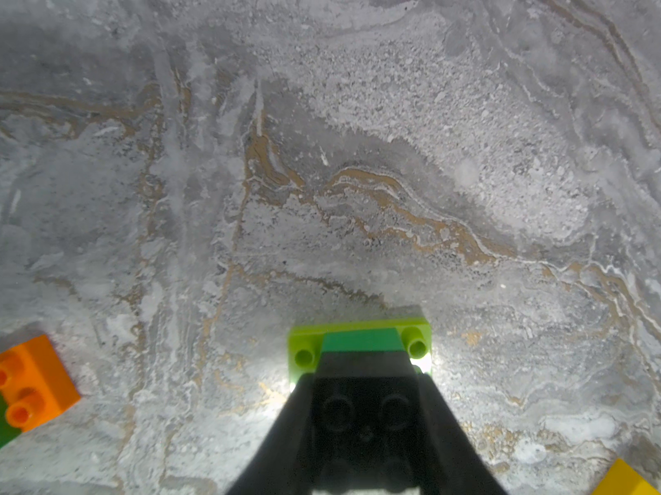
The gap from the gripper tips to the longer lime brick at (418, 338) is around 32 mm.
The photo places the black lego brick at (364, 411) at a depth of 81 mm.
